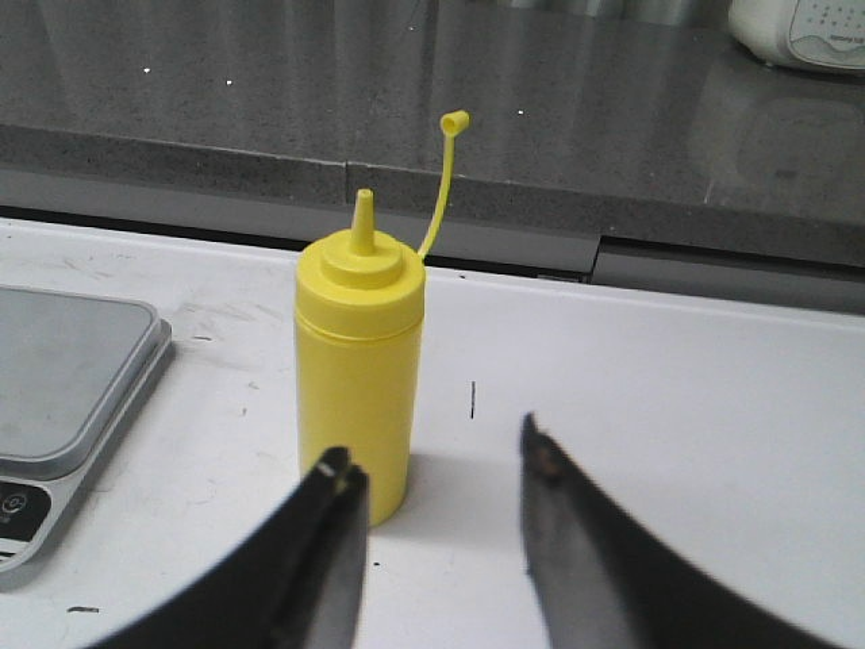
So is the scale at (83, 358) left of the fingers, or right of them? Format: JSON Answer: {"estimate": "left"}
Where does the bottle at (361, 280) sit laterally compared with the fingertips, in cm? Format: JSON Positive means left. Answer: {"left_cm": 3.3}
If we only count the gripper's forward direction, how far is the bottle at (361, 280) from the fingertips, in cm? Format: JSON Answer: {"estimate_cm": 17.7}
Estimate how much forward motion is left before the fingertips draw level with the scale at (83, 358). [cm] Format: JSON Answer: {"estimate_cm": 28.6}
